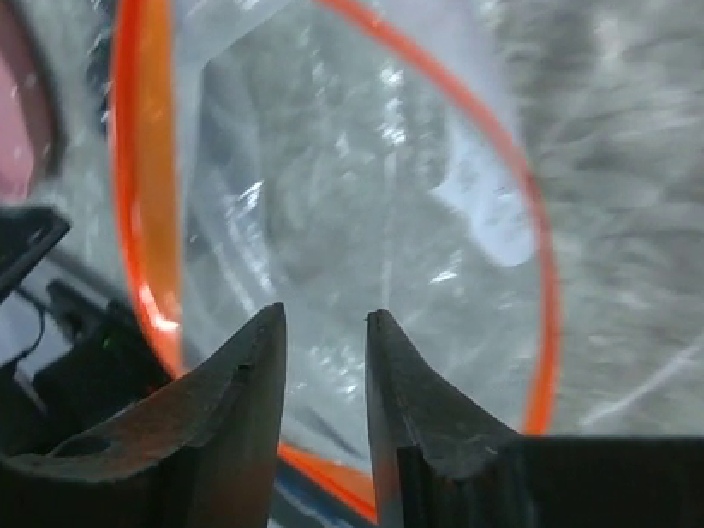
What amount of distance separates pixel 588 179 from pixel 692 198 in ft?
0.102

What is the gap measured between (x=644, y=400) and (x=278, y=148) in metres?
0.181

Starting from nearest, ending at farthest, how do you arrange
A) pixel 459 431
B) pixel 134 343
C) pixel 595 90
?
pixel 459 431, pixel 595 90, pixel 134 343

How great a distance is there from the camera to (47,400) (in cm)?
47.1

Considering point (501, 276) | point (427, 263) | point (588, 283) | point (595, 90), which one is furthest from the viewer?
point (427, 263)

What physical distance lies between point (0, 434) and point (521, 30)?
0.399 meters

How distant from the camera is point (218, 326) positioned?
0.409 m

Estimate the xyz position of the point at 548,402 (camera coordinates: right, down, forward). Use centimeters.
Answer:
(7.9, 5.5, 27.2)

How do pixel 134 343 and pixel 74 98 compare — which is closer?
pixel 74 98

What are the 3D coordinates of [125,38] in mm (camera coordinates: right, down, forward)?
(-101, -101, 295)

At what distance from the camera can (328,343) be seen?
352 millimetres

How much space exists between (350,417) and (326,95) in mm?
185

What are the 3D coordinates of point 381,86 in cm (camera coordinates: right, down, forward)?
(1.1, -6.6, 24.8)

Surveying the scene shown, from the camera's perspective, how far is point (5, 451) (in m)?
0.423

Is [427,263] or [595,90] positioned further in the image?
[427,263]

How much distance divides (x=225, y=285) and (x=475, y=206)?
0.185 meters

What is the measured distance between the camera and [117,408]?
492 mm

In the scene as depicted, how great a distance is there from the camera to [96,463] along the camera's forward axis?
66 millimetres

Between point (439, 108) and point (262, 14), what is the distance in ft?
0.284

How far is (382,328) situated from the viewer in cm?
12.7

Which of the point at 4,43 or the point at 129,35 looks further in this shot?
the point at 4,43

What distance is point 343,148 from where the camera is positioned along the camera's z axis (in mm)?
276

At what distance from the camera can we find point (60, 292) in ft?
1.834
